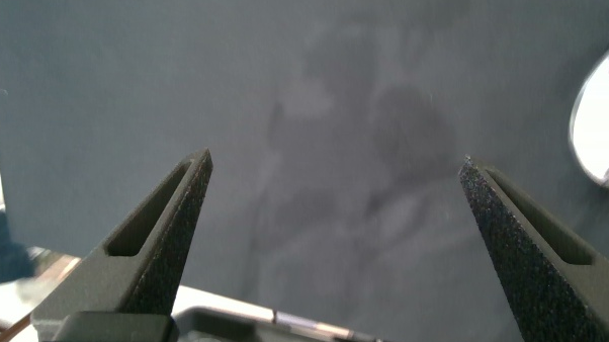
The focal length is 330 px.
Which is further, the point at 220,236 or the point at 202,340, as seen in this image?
the point at 202,340

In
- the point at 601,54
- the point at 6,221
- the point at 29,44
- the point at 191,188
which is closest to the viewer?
the point at 191,188

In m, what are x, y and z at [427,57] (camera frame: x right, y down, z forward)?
(0.101, -0.094, 0.269)

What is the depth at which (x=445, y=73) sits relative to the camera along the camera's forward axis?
0.271 meters

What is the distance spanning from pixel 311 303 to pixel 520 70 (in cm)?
30.5

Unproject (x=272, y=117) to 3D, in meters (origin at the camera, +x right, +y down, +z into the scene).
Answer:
(-0.029, -0.049, 0.302)

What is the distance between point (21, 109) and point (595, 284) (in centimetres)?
43.9

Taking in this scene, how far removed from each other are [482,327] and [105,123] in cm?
44.4

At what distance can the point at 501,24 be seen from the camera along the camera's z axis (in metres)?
0.254

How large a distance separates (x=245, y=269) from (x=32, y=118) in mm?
265

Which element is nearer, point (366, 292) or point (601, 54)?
point (601, 54)

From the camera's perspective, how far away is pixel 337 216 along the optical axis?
328 millimetres

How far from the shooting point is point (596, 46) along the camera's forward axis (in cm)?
25.1

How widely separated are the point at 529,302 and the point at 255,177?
10.41 inches

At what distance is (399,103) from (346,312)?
236 millimetres

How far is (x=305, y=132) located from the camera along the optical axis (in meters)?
0.303

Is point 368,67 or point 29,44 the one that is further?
point 29,44

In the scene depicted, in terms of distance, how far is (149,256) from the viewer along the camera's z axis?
0.252 ft

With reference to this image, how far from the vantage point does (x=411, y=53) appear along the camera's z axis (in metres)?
0.269

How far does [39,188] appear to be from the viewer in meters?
0.358

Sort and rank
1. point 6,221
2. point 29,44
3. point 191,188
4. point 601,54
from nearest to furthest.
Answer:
1. point 191,188
2. point 601,54
3. point 29,44
4. point 6,221

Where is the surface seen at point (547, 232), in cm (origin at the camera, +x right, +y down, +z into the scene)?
(6.7, 1.7, 8.9)

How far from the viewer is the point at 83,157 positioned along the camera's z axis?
338mm
